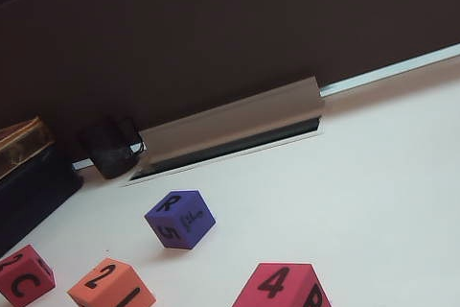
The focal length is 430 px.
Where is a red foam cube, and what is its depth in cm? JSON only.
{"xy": [21, 276], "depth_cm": 54.1}
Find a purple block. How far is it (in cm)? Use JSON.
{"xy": [181, 218], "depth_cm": 50.6}
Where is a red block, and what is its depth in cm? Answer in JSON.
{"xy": [283, 302], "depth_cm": 30.9}
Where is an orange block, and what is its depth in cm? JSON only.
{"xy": [112, 295], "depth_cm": 42.1}
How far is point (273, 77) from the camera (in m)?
0.77
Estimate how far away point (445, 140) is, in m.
0.51
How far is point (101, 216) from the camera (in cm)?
71.0
